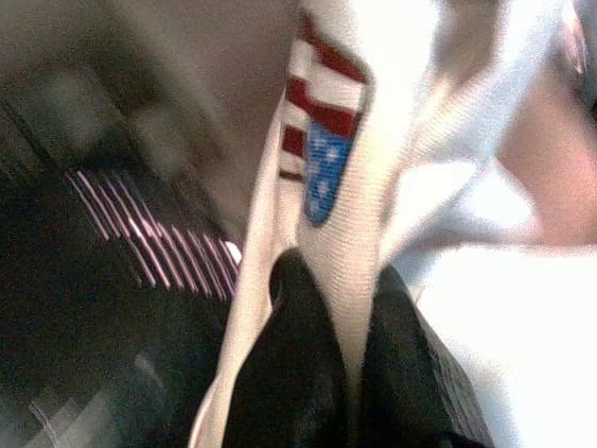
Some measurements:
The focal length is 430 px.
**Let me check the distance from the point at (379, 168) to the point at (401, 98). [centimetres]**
1.1

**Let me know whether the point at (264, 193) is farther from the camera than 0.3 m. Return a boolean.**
false

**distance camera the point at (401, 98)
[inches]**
2.6

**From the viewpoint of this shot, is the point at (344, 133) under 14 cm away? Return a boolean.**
true

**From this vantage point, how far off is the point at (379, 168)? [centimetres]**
6.6

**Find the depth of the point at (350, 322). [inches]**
2.6

